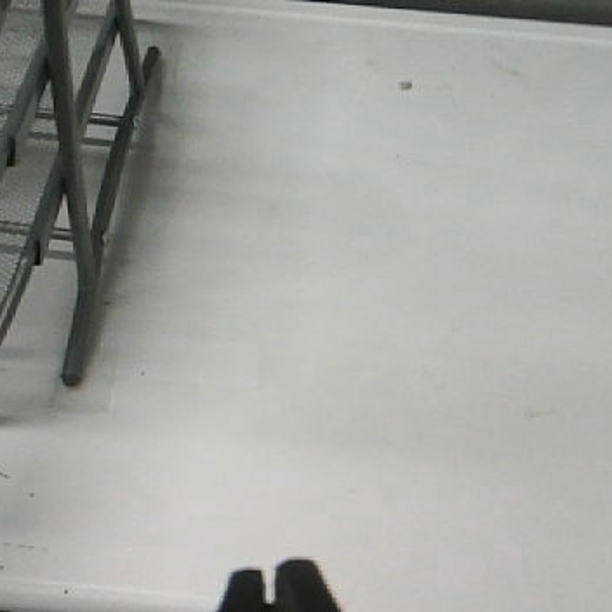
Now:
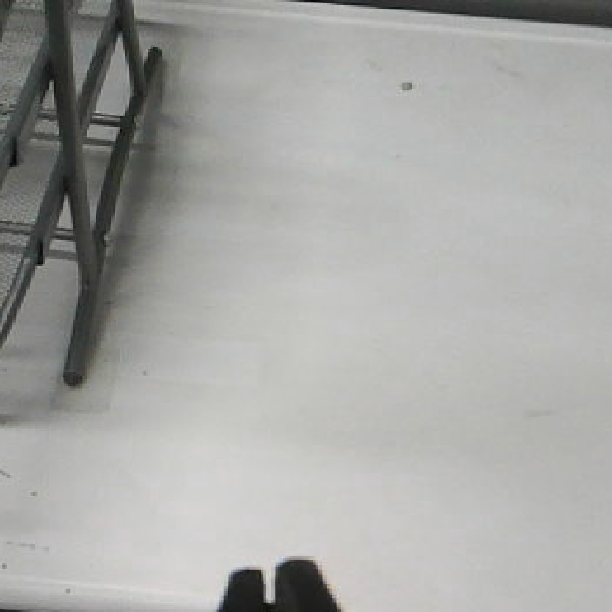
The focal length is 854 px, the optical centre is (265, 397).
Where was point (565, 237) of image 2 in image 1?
[565, 236]
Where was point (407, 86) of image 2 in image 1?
[406, 85]
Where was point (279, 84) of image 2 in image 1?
[277, 83]
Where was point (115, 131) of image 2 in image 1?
[113, 130]
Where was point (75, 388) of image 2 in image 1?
[73, 389]
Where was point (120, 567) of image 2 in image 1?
[118, 568]
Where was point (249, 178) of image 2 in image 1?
[248, 177]
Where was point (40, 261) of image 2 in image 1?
[38, 261]
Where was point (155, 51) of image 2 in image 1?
[154, 50]
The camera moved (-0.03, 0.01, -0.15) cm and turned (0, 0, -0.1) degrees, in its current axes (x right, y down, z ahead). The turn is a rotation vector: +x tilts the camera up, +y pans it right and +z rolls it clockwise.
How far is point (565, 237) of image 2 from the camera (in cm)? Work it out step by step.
Same point in image 1: (565, 236)
Lens distortion: small
Without the rotation = (565, 236) rotated by (0, 0, 0.1) degrees = (565, 237)
Shift in x = 565 − 565 = 0 px, too small to triangulate
Estimated depth ≈ 52.4 cm
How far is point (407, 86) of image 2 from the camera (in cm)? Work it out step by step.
Same point in image 1: (406, 85)
Lens distortion: small
Without the rotation = (406, 85) rotated by (0, 0, 0.1) degrees = (407, 85)
Shift in y = 85 − 86 = -1 px, too small to triangulate
Estimated depth ≈ 59.8 cm
